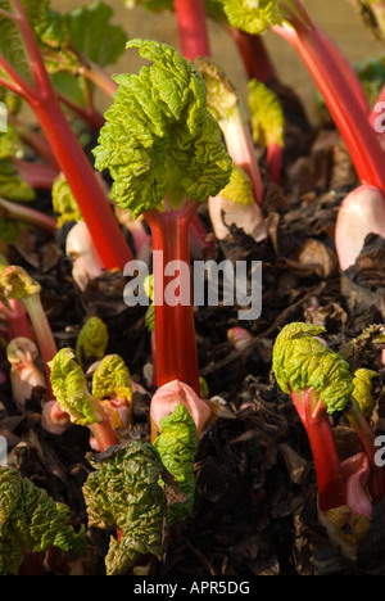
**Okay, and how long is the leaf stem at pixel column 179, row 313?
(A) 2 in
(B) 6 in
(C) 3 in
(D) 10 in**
C

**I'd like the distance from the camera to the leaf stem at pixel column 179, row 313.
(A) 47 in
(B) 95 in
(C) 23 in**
C

